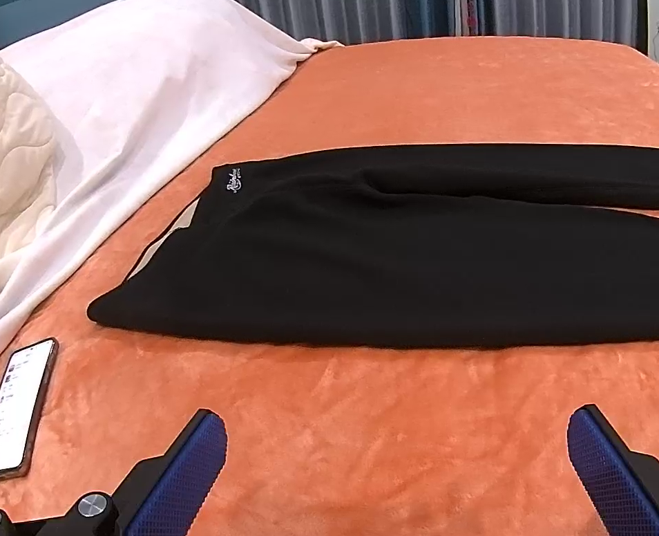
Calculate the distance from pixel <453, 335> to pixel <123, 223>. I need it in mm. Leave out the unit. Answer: 525
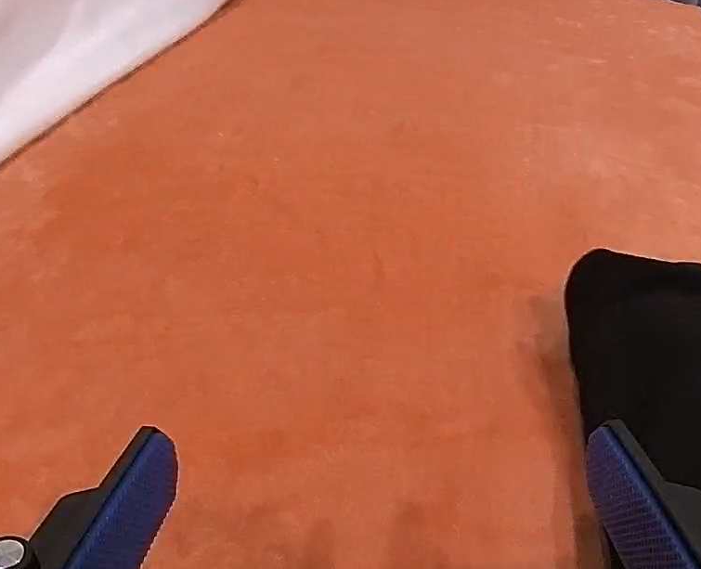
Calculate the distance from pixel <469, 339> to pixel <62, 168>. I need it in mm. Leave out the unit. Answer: 337
